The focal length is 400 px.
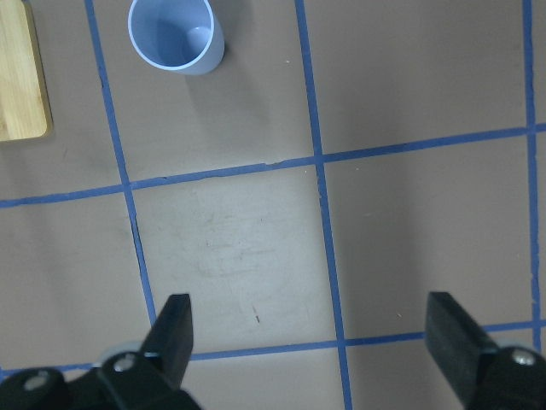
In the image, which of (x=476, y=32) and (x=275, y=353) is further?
(x=275, y=353)

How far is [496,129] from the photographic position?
0.45 m

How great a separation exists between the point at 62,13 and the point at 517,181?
21.94 inches

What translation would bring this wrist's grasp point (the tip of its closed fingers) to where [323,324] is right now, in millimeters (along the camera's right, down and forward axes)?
(44, 114, 345)

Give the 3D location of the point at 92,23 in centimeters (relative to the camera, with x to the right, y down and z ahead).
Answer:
(-21.6, -20.7, 45.8)

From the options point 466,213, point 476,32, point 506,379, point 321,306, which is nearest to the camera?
point 506,379

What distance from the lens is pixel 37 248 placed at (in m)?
0.51

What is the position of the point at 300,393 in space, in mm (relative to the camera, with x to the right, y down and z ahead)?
(27, 249, 524)

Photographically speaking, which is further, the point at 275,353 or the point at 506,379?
the point at 275,353

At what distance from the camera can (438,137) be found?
17.87 inches

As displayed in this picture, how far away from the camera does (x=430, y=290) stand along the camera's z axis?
487 mm

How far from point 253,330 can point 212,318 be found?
5.5cm

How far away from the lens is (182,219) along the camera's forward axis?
49.2cm

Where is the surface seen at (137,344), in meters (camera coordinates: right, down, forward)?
(-0.186, 0.184, 0.521)

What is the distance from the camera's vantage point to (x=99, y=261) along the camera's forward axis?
1.672 ft

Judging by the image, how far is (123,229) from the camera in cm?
50.0

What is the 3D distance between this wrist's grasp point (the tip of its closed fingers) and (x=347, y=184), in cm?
32.4

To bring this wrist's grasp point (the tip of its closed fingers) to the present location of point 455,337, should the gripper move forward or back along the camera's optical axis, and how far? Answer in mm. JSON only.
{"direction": "back", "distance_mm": 40}

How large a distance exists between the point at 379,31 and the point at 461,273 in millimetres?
298

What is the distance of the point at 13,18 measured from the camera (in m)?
0.46

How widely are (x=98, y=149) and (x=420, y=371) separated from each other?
486 millimetres

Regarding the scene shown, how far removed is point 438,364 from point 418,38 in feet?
1.30

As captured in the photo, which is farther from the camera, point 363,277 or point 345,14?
point 363,277

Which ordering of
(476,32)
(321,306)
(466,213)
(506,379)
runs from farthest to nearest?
(321,306) > (466,213) > (476,32) > (506,379)

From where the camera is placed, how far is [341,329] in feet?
1.65

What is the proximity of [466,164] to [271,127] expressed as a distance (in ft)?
0.75

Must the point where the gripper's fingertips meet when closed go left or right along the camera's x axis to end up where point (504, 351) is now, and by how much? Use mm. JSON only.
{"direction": "right", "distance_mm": 47}
